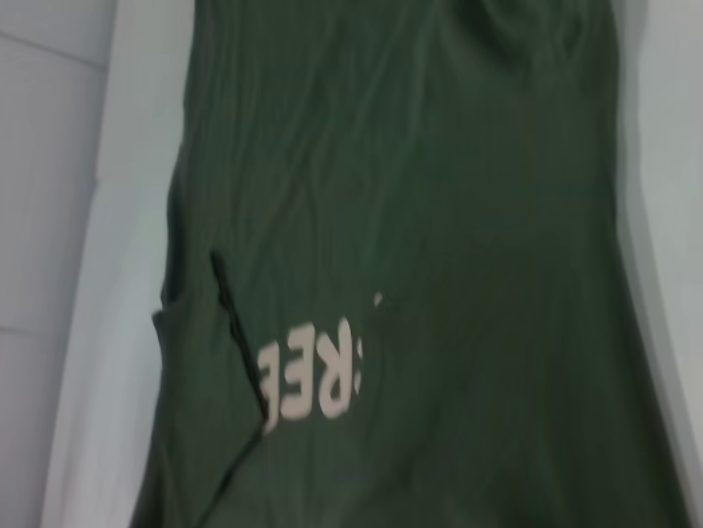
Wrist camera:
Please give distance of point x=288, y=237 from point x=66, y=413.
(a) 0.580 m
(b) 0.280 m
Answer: (a) 0.580 m
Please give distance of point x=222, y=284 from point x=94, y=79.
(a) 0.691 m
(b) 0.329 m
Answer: (a) 0.691 m
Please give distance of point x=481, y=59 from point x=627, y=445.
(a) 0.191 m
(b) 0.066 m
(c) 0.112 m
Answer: (a) 0.191 m
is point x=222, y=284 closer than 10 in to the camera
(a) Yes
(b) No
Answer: (b) No
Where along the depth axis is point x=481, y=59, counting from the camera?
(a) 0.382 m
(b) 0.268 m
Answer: (a) 0.382 m
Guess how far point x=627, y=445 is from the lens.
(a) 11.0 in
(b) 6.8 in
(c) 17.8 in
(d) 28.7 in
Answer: (a) 11.0 in
